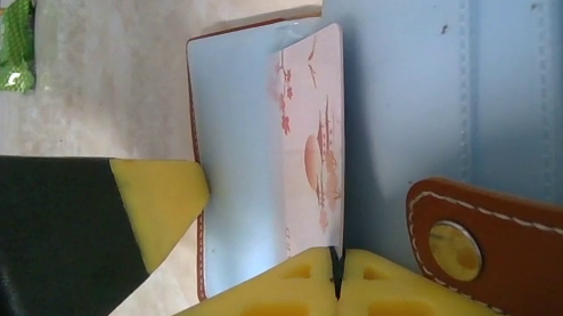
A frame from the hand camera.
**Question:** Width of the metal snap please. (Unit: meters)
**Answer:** Looks like 0.010 meters.

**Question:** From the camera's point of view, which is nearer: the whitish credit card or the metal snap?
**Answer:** The closer one is the metal snap.

